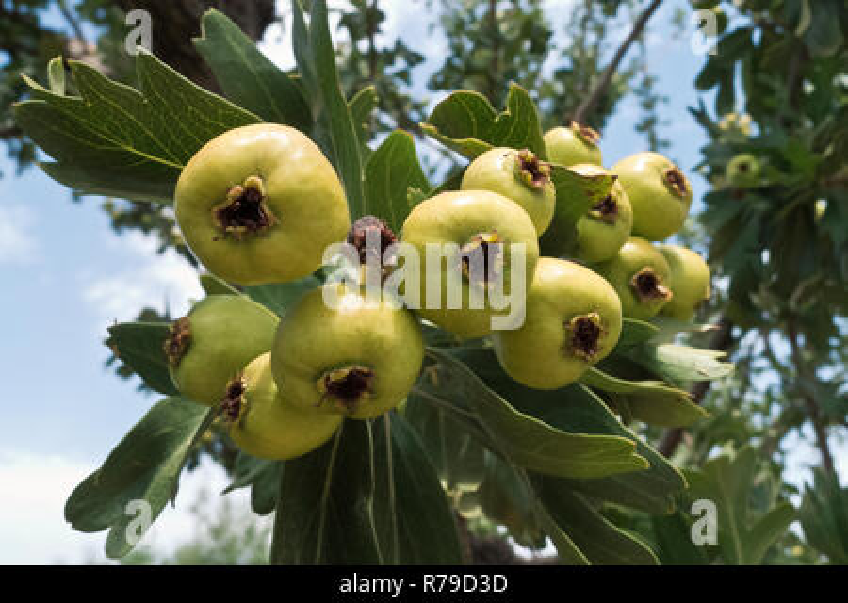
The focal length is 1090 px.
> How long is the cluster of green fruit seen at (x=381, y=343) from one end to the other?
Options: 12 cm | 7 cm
7 cm
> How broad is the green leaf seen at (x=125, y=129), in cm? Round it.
2 cm
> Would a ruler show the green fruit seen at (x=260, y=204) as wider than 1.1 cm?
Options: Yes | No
Yes
